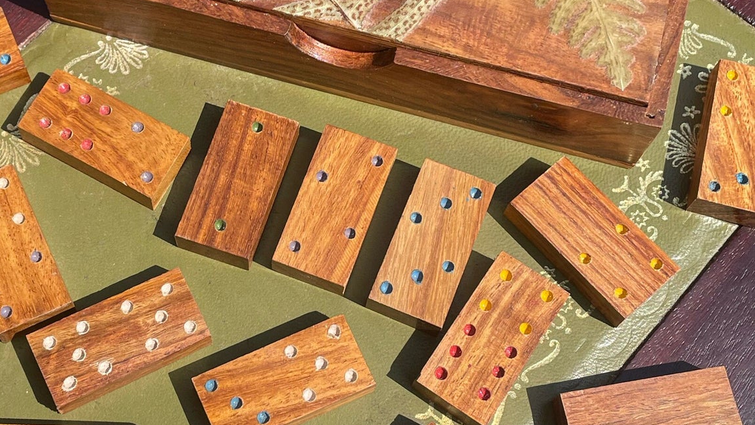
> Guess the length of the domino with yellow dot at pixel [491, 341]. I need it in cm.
Roughly 4.6 cm.
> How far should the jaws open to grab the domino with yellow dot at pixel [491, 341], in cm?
Roughly 2.3 cm.
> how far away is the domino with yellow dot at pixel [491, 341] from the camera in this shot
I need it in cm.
Roughly 41.3 cm.
